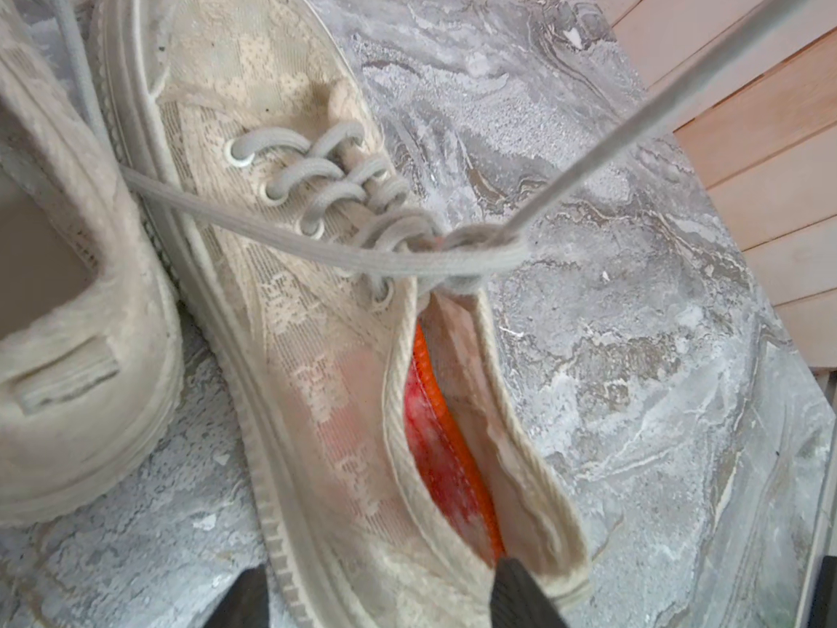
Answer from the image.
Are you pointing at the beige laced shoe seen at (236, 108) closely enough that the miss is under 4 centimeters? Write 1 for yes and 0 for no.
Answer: 0
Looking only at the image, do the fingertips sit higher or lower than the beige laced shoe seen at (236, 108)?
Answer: lower
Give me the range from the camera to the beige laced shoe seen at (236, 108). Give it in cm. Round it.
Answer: 15 centimeters
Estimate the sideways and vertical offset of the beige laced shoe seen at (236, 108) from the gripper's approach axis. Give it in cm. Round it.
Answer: 5 centimeters left, 7 centimeters up
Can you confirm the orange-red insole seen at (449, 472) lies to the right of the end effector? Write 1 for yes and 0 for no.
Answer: 1
